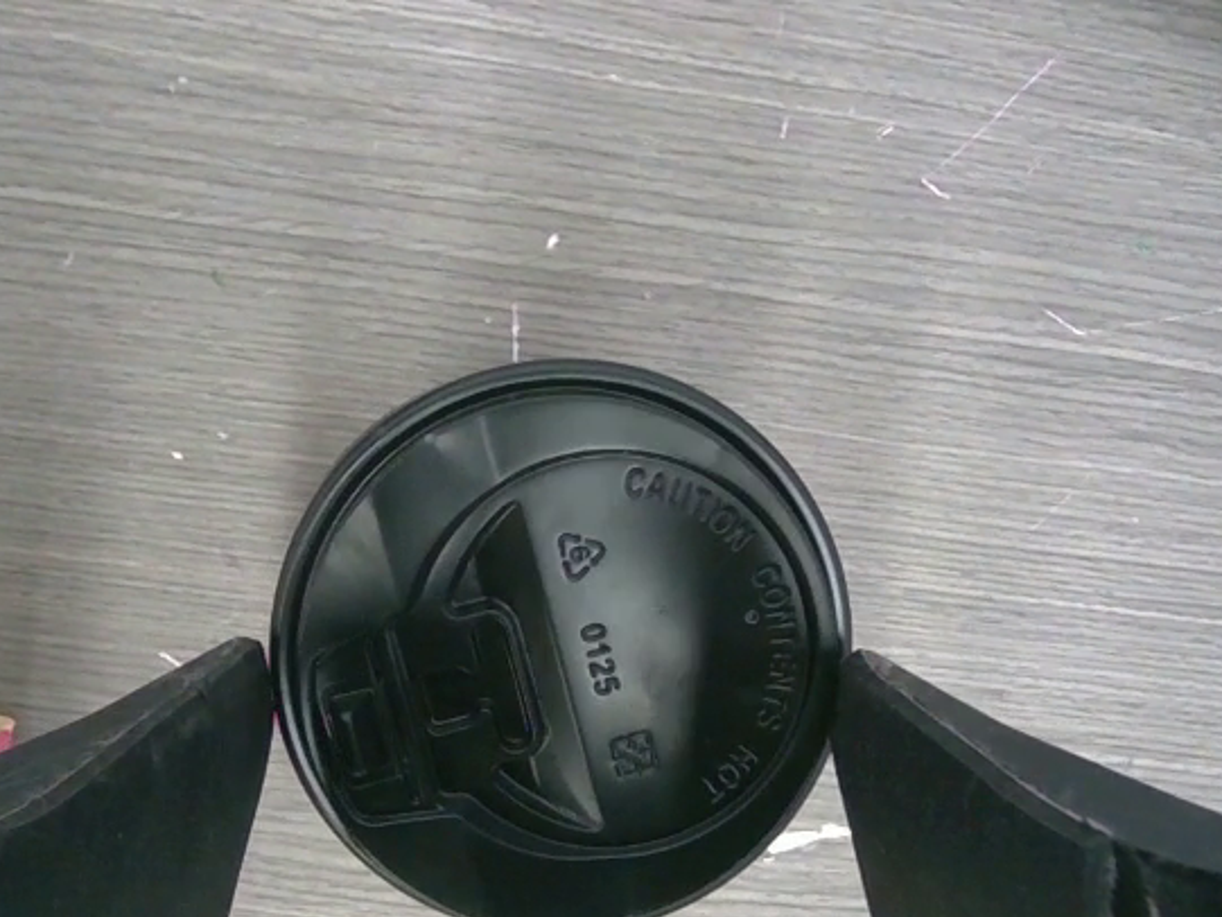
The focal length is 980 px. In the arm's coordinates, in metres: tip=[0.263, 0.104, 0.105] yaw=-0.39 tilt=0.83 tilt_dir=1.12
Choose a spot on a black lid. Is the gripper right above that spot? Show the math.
Black lid: pixel (561, 622)
Where the gripper would land: (546, 672)
Offset right in the picture ≈ 0.002 m
Offset up in the picture ≈ 0.008 m
Picture right, in the arm's axes = (cos(yaw), sin(yaw)) = (cos(-0.39), sin(-0.39)) = (0.925, -0.380)
Picture up, in the arm's axes = (-sin(yaw), cos(yaw)) = (0.380, 0.925)
Move = offset right × picture right + offset up × picture up = 0.002 × (0.925, -0.380) + 0.008 × (0.380, 0.925) = (0.005, 0.007) m
Target = tip + move = (0.263, 0.104) + (0.005, 0.007) = (0.268, 0.111) m
Length of the move = √(0.005² + 0.007²) = 0.009 m
Lined up (within 0.02 m)? 0.009 < 0.02, so yes
